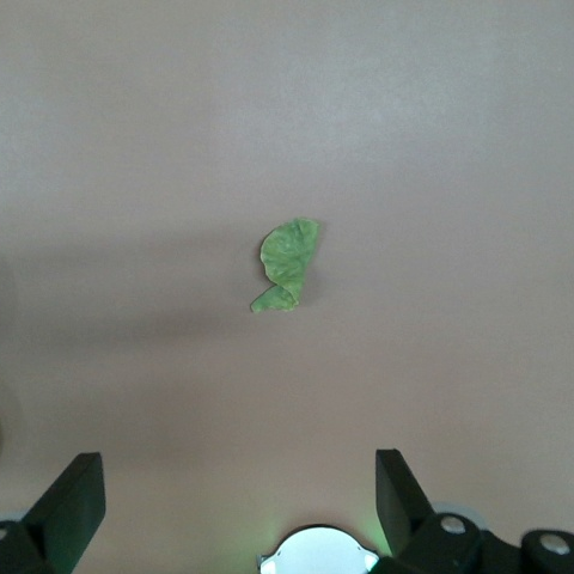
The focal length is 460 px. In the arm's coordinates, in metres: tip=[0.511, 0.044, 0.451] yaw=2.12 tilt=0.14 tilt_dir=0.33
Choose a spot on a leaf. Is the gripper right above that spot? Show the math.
Leaf: pixel (288, 248)
Spot straight below the gripper: (270, 247)
Gap right in the picture ≈ 0.023 m
Gap up in the picture ≈ -0.001 m
Picture right, in the arm's axes = (cos(yaw), sin(yaw)) = (cos(2.12), sin(2.12)) = (-0.522, 0.853)
Picture up, in the arm's axes = (-sin(yaw), cos(yaw)) = (-0.853, -0.522)
Move = gap right * picture right + gap up * picture up = 0.023 * (-0.522, 0.853) + (-0.001) * (-0.853, -0.522) = (-0.011, 0.020) m
Target = tip + move = (0.511, 0.044) + (-0.011, 0.020) = (0.500, 0.064) m
Length of the move = sqrt((-0.011)^2 + 0.020^2) = 0.023 m
Lined up (within 0.02 m)? 0.023 >= 0.02, so no
